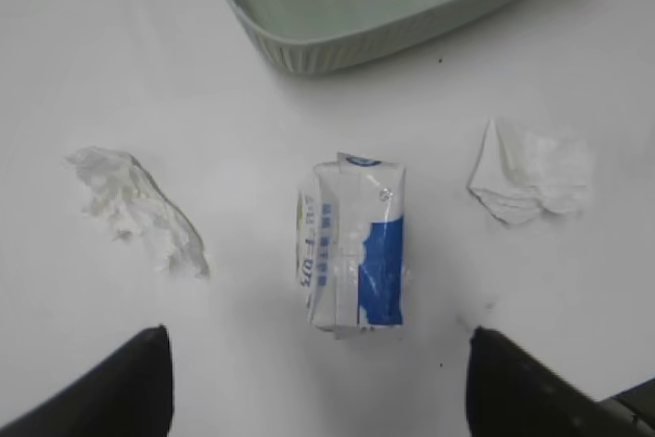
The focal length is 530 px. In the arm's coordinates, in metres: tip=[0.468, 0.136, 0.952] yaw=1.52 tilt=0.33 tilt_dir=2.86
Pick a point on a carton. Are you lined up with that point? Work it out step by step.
Carton: pixel (351, 243)
Going straight down, the gripper lands at: (290, 266)
Offset right in the image ≈ 0.021 m
Offset up in the image ≈ 0.021 m
Image right, in the arm's axes = (cos(yaw), sin(yaw)) = (cos(1.52), sin(1.52)) = (0.051, 0.999)
Image up, in the arm's axes = (-sin(yaw), cos(yaw)) = (-0.999, 0.051)
Move = offset right × image right + offset up × image up = 0.021 × (0.051, 0.999) + 0.021 × (-0.999, 0.051) = (-0.020, 0.022) m
Target = tip + move = (0.468, 0.136) + (-0.020, 0.022) = (0.448, 0.158) m
Length of the move = √((-0.020)² + 0.022²) = 0.030 m
Lined up (within 0.02 m)? 0.030 ≥ 0.02, so no
